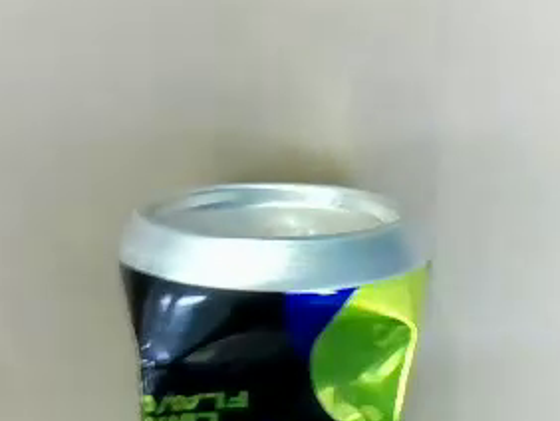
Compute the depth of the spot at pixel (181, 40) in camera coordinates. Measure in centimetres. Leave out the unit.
13.3
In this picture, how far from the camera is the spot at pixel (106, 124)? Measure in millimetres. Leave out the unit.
136
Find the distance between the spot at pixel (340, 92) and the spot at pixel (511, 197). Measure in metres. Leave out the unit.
0.042
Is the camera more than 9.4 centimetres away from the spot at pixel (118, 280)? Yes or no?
yes
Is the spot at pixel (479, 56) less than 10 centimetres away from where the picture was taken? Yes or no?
no
